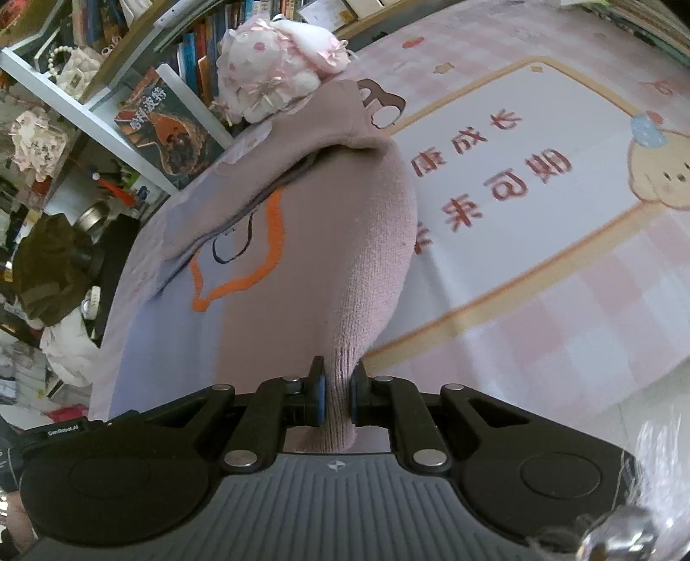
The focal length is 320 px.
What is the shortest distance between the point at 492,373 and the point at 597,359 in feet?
0.17

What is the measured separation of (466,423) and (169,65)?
736 mm

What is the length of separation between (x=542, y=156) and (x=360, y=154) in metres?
0.14

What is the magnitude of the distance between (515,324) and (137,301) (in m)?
0.54

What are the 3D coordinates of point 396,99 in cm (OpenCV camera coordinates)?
(6.8, -20.0, 29.7)

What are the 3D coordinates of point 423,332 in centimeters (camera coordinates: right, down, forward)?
(4.9, 2.5, 16.9)

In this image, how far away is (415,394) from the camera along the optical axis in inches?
3.30

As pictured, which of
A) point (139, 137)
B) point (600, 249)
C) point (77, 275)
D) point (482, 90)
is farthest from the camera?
point (77, 275)

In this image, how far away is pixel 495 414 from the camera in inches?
2.77

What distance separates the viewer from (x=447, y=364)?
0.502ft

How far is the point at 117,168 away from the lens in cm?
77.3

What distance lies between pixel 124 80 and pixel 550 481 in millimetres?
1023

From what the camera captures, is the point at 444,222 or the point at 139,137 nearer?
the point at 444,222

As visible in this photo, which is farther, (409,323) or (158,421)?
(409,323)

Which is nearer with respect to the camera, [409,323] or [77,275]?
[409,323]

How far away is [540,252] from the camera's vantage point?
14.7 cm

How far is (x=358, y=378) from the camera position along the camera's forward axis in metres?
0.11

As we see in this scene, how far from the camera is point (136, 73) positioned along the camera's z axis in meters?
0.60

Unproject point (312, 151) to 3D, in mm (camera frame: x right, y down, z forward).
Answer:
(-19, -122, 272)

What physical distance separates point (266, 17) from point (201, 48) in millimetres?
196

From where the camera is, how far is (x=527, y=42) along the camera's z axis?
22.4 cm

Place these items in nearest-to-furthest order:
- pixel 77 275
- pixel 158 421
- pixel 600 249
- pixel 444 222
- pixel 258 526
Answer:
pixel 258 526
pixel 158 421
pixel 600 249
pixel 444 222
pixel 77 275

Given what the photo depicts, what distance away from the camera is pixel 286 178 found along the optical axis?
30.1 cm
